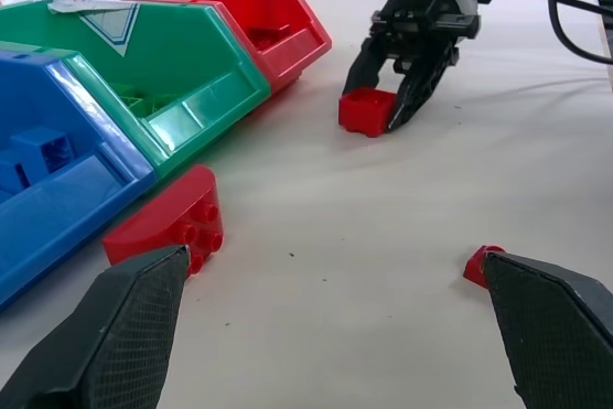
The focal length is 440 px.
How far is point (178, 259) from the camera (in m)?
0.095
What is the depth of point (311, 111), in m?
0.332
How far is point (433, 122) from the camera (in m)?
0.312
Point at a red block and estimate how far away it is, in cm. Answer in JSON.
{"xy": [182, 215], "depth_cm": 18.4}
